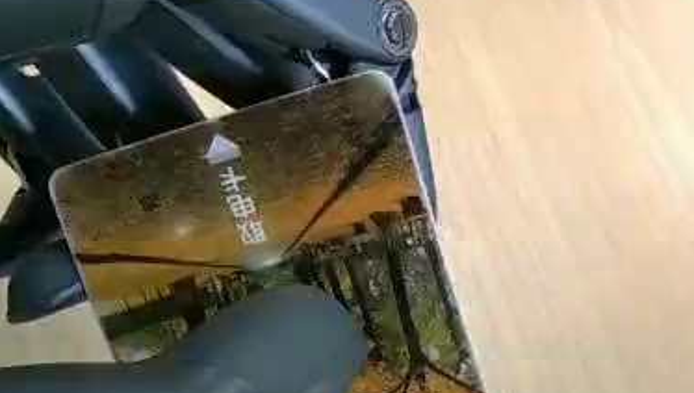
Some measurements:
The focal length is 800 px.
### Give me the range from the camera to the point at (604, 319). (in centimeters) Return JSON.
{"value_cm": 25.1}

### From this vantage point, how far off is the point at (518, 334) in centimeters? Return JSON.
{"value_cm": 23.7}

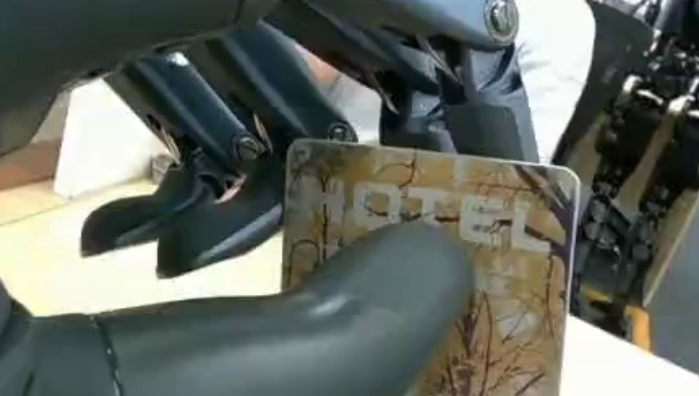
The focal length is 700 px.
### Give me the range from the camera to the point at (617, 161). (in centimeters) Return JSON.
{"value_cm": 206.1}

### From this vantage point, how far off is the point at (242, 275) in centimeters? Return JSON.
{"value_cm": 50.8}

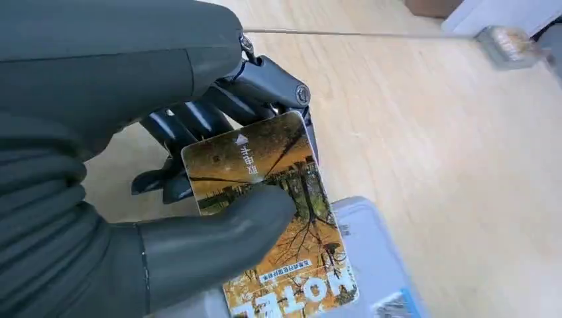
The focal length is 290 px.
### Give me the range from the camera to the point at (492, 32). (in centimeters) Return JSON.
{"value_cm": 33.9}

